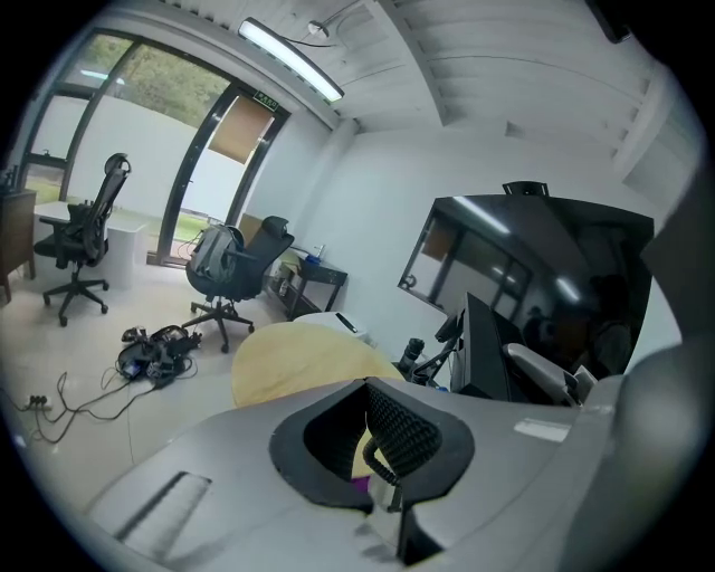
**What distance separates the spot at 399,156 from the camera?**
Somewhere near 1426 mm.

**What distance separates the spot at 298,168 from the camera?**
Somewhere near 1882 mm.

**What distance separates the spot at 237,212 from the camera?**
Somewhere near 1852 mm.

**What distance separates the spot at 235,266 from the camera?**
Somewhere near 1010 mm.

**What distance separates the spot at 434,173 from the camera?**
Somewhere near 1214 mm.

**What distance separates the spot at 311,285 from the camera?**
Somewhere near 1857 mm.

